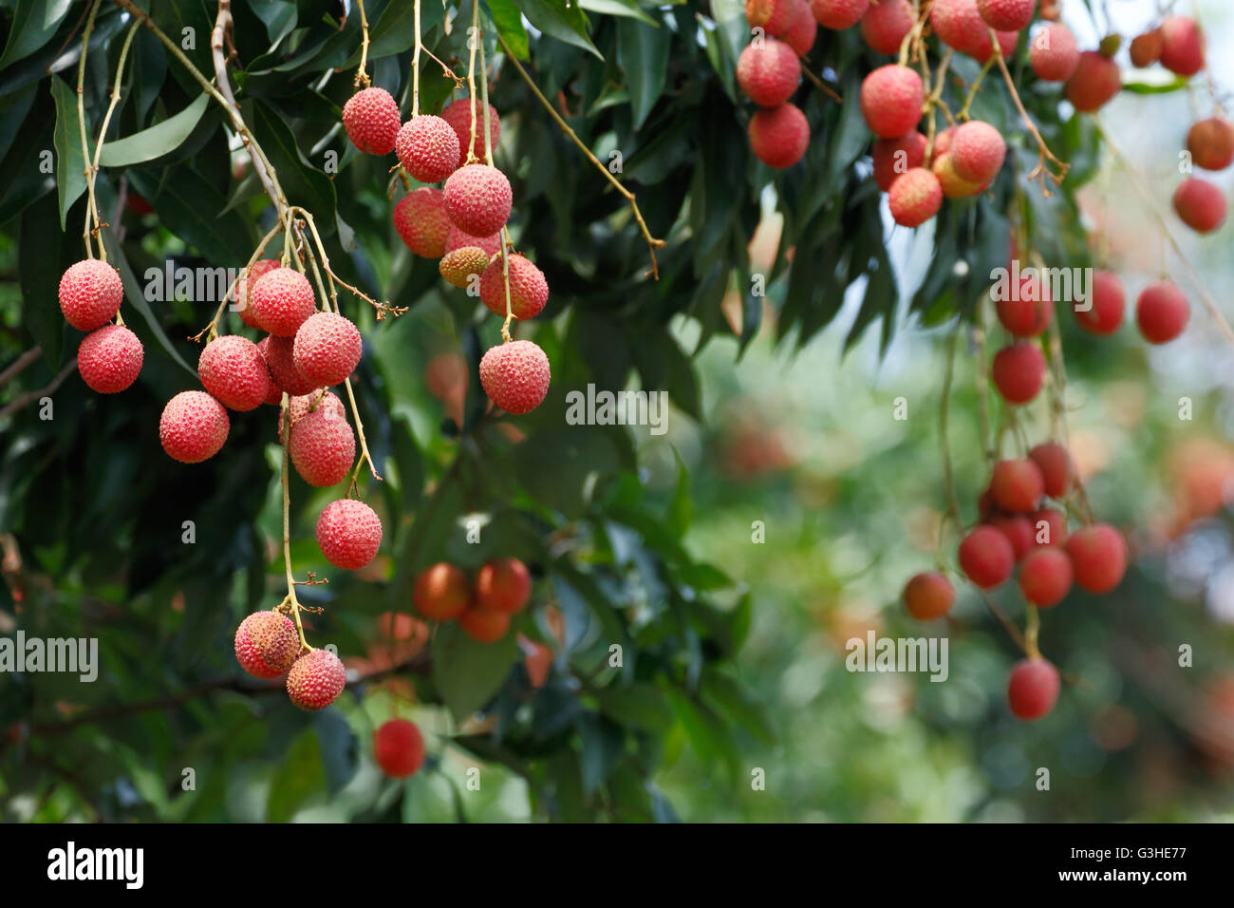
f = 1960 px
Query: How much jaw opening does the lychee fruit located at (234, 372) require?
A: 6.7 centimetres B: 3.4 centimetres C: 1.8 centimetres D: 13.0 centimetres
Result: B: 3.4 centimetres
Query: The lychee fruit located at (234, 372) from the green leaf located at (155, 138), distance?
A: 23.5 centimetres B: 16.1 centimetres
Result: B: 16.1 centimetres
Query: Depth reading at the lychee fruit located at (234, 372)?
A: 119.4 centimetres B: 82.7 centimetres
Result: B: 82.7 centimetres
